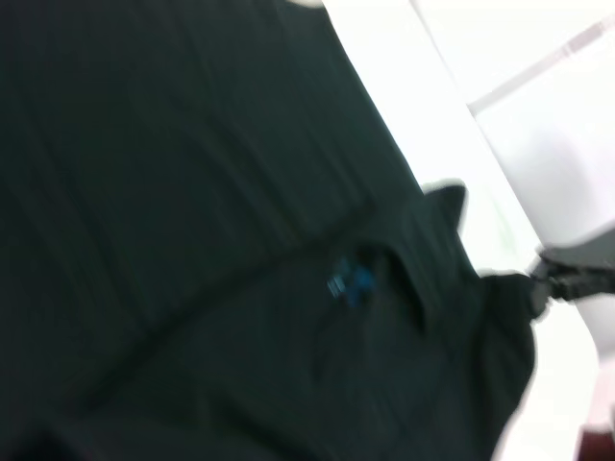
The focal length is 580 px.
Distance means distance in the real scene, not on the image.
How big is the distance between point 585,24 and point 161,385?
78.0cm

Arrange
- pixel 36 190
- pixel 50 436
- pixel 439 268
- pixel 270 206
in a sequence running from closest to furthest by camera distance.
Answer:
pixel 50 436 < pixel 36 190 < pixel 270 206 < pixel 439 268

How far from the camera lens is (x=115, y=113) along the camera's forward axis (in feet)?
0.982

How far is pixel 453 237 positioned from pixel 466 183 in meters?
0.158

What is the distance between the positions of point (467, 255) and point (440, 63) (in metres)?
0.408

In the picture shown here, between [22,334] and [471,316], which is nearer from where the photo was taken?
[22,334]

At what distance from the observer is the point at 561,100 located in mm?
824

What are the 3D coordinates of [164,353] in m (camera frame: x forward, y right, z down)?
(0.255, -0.059, 0.052)

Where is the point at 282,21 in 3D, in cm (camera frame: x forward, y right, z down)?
(50.2, -1.5, -18.2)

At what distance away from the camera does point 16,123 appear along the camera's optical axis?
0.826 feet

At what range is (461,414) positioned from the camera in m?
0.436

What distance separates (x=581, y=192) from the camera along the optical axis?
2.740ft

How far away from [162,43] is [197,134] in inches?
2.47

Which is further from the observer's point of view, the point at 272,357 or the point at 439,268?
the point at 439,268

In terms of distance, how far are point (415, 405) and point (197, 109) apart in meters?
0.241

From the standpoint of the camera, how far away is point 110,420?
0.222m

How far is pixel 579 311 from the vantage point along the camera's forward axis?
2.901 feet

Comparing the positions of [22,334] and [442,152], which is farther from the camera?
[442,152]

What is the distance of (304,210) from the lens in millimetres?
394

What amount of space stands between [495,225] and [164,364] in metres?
0.567

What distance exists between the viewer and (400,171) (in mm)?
558

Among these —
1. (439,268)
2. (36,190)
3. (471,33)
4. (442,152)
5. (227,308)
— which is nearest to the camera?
(36,190)

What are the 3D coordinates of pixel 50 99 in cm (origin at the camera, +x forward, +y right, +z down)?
(27.1, -11.5, -6.2)
